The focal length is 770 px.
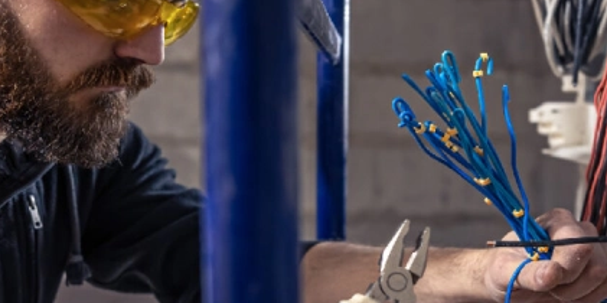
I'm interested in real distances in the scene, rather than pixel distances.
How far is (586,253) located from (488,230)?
101 inches

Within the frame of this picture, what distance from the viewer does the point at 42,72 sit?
1.05 metres

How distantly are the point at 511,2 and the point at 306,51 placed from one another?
34.7 inches

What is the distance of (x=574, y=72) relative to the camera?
143 cm

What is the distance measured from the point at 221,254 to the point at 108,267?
1171mm

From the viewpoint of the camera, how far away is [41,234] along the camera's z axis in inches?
49.4

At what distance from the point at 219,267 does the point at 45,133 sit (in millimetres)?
821

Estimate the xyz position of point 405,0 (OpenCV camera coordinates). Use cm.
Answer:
(43, -63, 319)

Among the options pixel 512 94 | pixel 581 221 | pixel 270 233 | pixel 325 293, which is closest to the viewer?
pixel 270 233

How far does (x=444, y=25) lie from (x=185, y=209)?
2.07 m

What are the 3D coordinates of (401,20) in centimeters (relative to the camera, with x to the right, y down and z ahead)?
(41, -55, 319)

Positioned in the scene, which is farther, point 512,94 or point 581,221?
point 512,94

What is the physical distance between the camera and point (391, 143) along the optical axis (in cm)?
322

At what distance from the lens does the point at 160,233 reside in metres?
1.33

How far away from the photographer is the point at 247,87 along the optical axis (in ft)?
0.96

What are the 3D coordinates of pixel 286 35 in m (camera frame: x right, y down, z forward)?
(-0.01, -0.04, 0.30)

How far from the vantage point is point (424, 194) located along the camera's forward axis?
324 cm

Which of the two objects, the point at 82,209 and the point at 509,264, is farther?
the point at 82,209

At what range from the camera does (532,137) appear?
319 centimetres

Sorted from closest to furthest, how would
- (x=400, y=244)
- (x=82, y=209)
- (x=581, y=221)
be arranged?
(x=400, y=244), (x=581, y=221), (x=82, y=209)

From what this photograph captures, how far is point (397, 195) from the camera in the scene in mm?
3248

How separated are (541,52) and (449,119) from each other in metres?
2.62

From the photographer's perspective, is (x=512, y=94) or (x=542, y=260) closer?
(x=542, y=260)
